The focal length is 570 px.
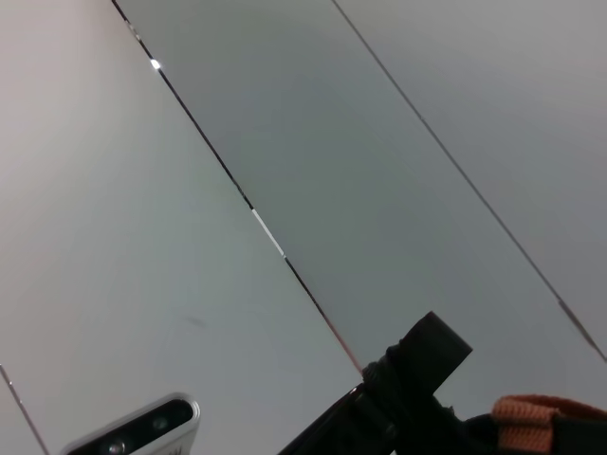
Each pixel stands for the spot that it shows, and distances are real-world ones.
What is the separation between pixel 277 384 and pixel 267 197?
0.900ft

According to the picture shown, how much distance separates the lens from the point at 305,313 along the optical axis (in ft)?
2.865

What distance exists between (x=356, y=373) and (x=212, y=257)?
27.7 cm

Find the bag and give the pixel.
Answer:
(422,355)

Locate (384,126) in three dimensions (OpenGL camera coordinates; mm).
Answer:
(83, 114, -638)

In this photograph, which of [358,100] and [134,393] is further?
[134,393]

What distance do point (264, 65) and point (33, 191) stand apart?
0.377 meters

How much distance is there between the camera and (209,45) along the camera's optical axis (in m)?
0.825

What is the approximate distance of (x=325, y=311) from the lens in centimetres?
86.8

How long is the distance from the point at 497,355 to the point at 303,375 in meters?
0.302

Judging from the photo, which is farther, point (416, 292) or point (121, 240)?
point (121, 240)

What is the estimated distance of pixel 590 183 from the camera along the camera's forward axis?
0.488 metres

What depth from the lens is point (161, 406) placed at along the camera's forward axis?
295 millimetres

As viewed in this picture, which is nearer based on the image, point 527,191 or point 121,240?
point 527,191

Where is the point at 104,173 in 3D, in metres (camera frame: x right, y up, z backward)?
(-0.306, 0.082, -0.863)

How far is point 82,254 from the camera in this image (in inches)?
31.99

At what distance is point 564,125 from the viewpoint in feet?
1.586

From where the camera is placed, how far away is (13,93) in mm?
871
